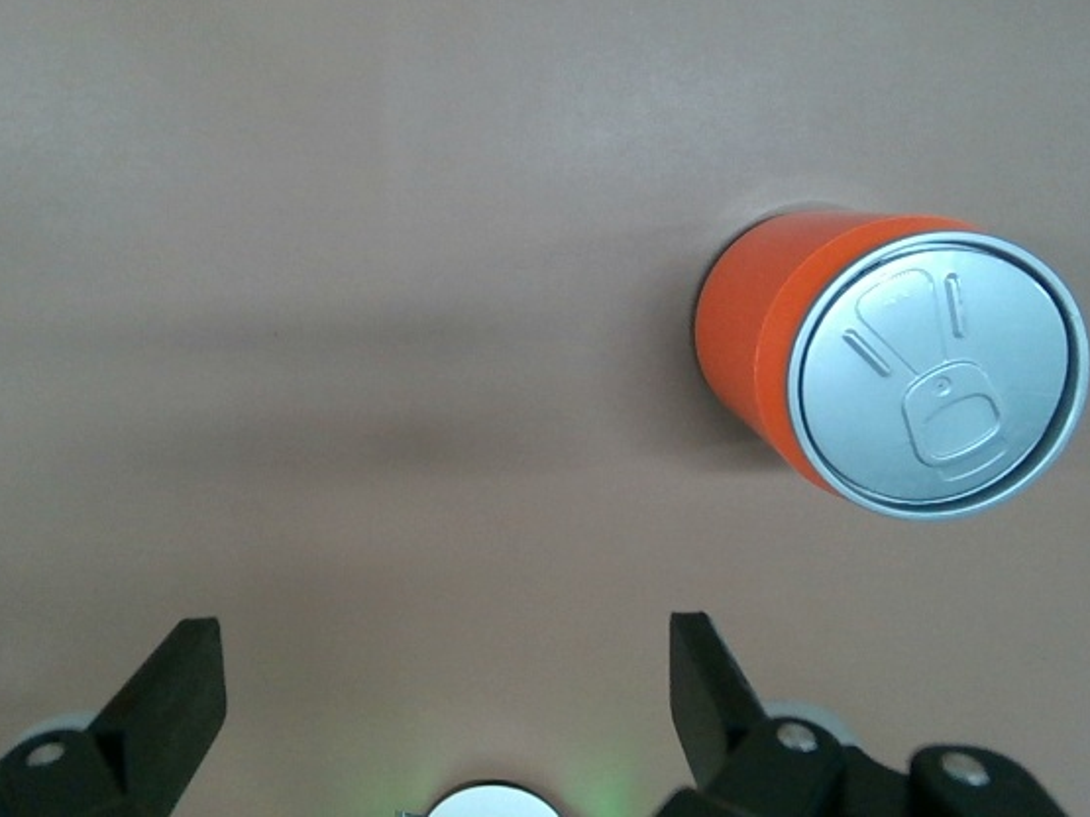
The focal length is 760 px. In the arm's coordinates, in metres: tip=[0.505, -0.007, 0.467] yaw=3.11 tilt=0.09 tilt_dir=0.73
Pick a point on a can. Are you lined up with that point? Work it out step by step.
Can: at (892, 368)
Going straight down, the gripper lands at: (516, 319)
Error right in the image: about 0.216 m
Error up in the image: about 0.000 m
Image right, in the arm's axes = (cos(yaw), sin(yaw)) = (cos(3.11), sin(3.11)) = (-1.000, 0.032)
Image up, in the arm's axes = (-sin(yaw), cos(yaw)) = (-0.032, -1.000)
Move = error right * image right + error up * image up = 0.216 * (-1.000, 0.032) + 0.000 * (-0.032, -1.000) = (-0.216, 0.007) m
Goal = tip + move = (0.505, -0.007) + (-0.216, 0.007) = (0.289, 0.000) m
Length of the move = sqrt((-0.216)^2 + 0.007^2) = 0.216 m
Lined up (within 0.02 m)? 0.216 >= 0.02, so no
